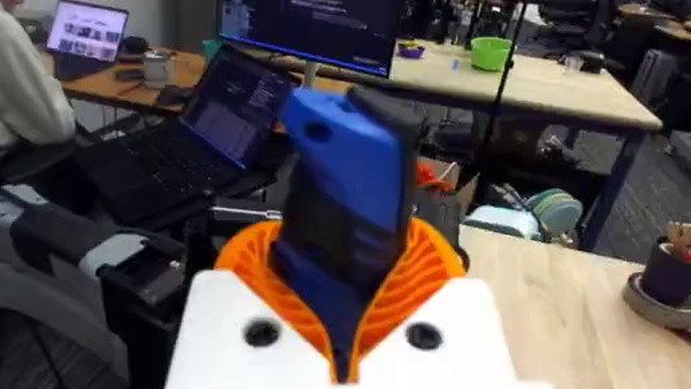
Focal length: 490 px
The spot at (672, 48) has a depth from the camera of 4.776 m.
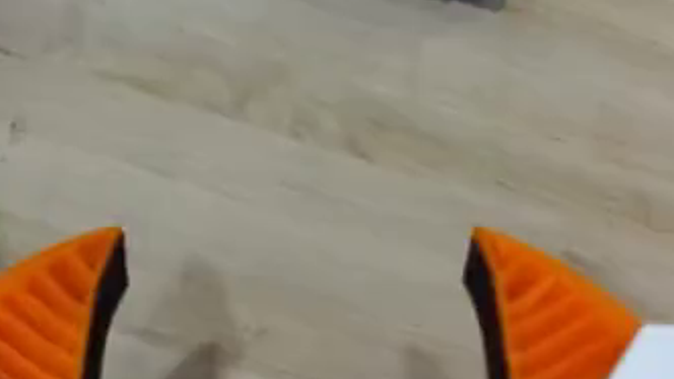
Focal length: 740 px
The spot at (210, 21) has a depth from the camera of 0.313 m.
